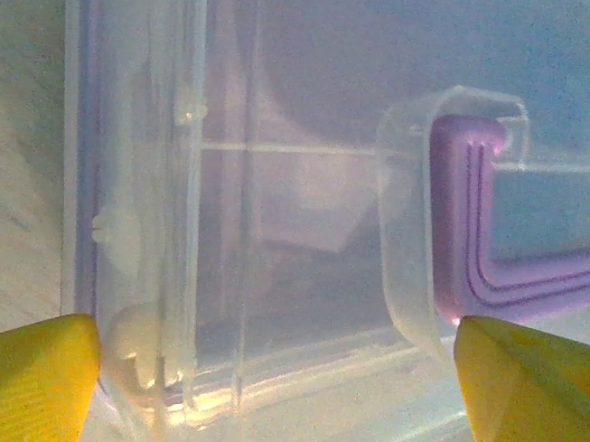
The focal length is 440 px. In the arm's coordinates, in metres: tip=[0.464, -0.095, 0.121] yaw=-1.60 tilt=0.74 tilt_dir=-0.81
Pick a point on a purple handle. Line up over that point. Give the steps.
Purple handle: pixel (523, 289)
Where the gripper would land: (136, 264)
Offset right in the picture ≈ 0.239 m
Offset up in the picture ≈ -0.031 m
Picture right, in the arm's axes = (cos(yaw), sin(yaw)) = (cos(-1.60), sin(-1.60)) = (-0.029, -1.000)
Picture up, in the arm's axes = (-sin(yaw), cos(yaw)) = (1.000, -0.029)
Move = offset right × picture right + offset up × picture up = 0.239 × (-0.029, -1.000) + (-0.031) × (1.000, -0.029) = (-0.038, -0.238) m
New position = tip + move = (0.464, -0.095) + (-0.038, -0.238) = (0.426, -0.333) m
Length of the move = √((-0.038)² + (-0.238)²) = 0.241 m
Already lined up (within 0.02 m)? 0.241 ≥ 0.02, so no
